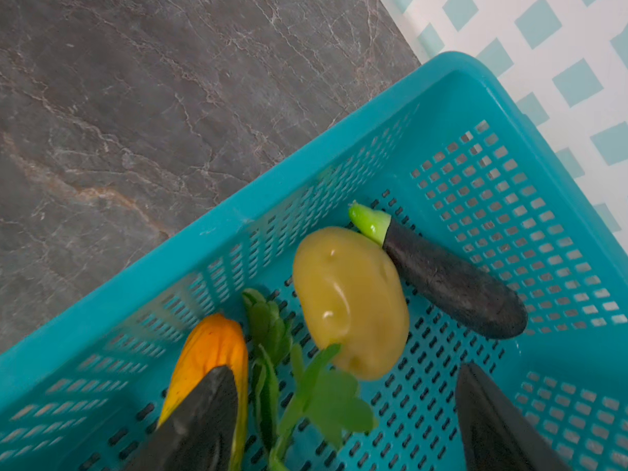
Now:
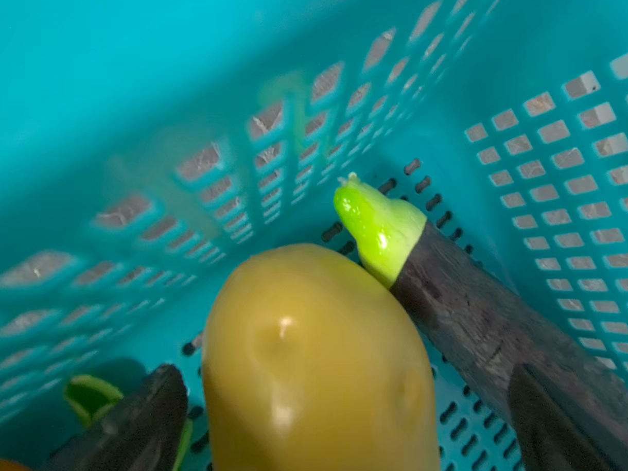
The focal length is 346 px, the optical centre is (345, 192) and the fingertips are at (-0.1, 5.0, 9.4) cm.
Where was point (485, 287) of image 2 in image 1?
[425, 244]
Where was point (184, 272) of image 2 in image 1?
[279, 248]
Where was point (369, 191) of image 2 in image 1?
[364, 208]
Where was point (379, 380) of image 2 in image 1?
[375, 270]
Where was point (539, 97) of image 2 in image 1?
[437, 153]
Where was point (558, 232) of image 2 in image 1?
[460, 217]
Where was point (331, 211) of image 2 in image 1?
[348, 216]
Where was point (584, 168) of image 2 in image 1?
[462, 182]
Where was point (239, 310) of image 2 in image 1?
[309, 251]
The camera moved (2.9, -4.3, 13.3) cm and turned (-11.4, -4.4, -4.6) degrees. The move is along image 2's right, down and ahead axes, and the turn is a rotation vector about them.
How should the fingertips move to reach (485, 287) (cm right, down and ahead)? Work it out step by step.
Match in image 1: (425, 244)
Lens distortion: small
Corrected for the turn = (425, 244) rotated by (11.4, 4.4, 4.6) degrees = (451, 183)
Disparity in y = 183 − 287 = -104 px
Pixels from centre = 183 − 192 = -9 px
Depth = (focal length × move down − pixels from centre × move ahead) ÷ disparity = (346 × (-4.3) − (-9) × 13.3) ÷ (-104) = (-1487.8 − (-119.7)) ÷ (-104) = -1368.1 ÷ (-104) = 13.2 cm
Right of the camera ≈ 5.4 cm
Down from the camera ≈ 3.4 cm
Offset = (right, down, depth) − fingertips = (5.4, 3.4, 13.2) − (-0.1, 5.0, 9.4) = (5.5, -1.6, 3.8) cm
Would closing now pinch that exact spot? no
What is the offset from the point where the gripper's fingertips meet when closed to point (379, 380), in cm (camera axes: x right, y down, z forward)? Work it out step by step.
Match in image 1: (375, 270)
Lens distortion: small
Corrected for the turn = (375, 270) rotated by (11.4, 4.4, 4.6) degrees = (397, 203)
Disparity in y = 203 − 380 = -177 px
Pixels from centre = 203 − 192 = 11 px
Depth = (focal length × move down − pixels from centre × move ahead) ÷ disparity = (346 × (-4.3) − 11 × 13.3) ÷ (-177) = (-1487.8 − 146.3) ÷ (-177) = -1634.1 ÷ (-177) = 9.2 cm
Right of the camera ≈ 0.9 cm
Down from the camera ≈ 4.7 cm
Offset = (right, down, depth) − fingertips = (0.9, 4.7, 9.2) − (-0.1, 5.0, 9.4) = (1.0, -0.3, -0.2) cm
Would closing now pinch that exact spot? yes
